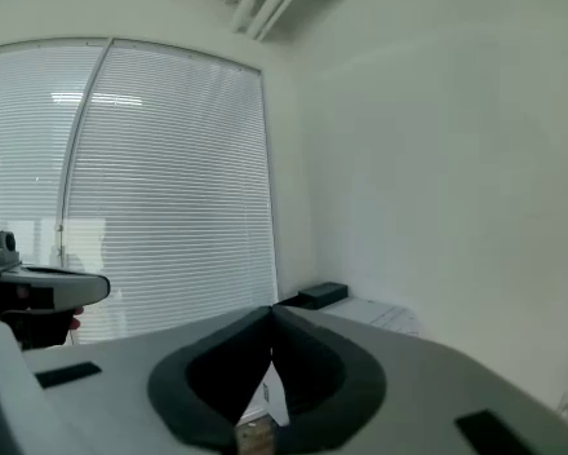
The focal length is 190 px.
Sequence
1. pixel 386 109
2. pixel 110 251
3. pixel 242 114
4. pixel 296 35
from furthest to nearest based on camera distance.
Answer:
pixel 296 35 → pixel 242 114 → pixel 386 109 → pixel 110 251

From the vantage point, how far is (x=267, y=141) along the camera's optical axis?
1.123m

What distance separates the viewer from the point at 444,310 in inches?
23.50

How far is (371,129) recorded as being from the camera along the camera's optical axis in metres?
0.832

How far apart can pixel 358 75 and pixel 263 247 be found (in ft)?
3.515

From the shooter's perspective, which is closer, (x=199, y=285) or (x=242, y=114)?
(x=199, y=285)

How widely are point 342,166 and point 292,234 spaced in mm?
480

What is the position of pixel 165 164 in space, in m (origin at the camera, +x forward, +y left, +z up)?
(0.827, 0.575, 0.301)

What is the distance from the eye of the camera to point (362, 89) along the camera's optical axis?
83.3 cm

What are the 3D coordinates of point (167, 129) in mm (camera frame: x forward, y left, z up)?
(828, 596, 494)

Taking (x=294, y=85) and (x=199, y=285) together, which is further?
(x=294, y=85)

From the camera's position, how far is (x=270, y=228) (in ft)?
3.632

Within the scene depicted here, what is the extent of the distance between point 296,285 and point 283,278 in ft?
0.327

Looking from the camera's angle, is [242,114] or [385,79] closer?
[385,79]

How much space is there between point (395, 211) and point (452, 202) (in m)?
0.235

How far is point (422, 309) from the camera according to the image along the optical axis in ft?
2.214

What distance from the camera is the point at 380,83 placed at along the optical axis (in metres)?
0.743

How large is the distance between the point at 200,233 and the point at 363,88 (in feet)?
3.614

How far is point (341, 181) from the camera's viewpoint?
102.1 cm

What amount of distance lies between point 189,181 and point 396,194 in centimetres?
96.4

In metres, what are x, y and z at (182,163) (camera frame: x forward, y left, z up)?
(0.871, 0.506, 0.317)

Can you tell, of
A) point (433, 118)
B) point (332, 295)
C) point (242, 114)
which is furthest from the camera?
point (242, 114)

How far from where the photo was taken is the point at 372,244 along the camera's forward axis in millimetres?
883
